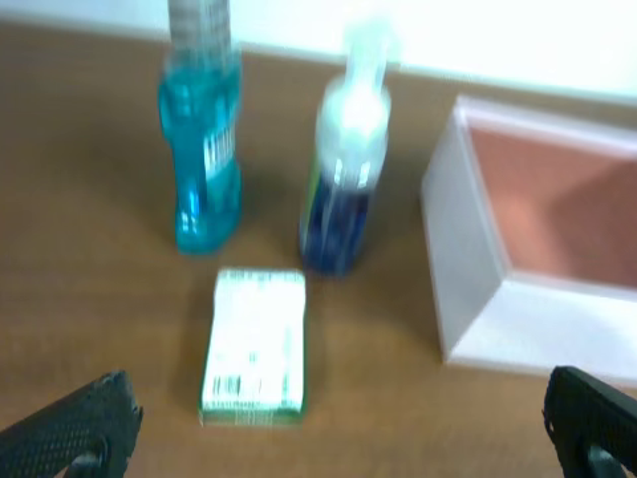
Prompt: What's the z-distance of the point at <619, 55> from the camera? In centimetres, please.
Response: It's about 61.5 centimetres away.

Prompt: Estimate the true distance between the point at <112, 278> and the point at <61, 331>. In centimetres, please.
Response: 4.5 centimetres

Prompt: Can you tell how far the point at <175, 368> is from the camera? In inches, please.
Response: Roughly 10.3 inches.

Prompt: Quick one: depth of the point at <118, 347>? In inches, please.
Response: About 10.5 inches from the camera.

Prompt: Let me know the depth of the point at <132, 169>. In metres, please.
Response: Approximately 0.378 metres.

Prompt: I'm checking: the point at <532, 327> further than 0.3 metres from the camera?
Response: No.

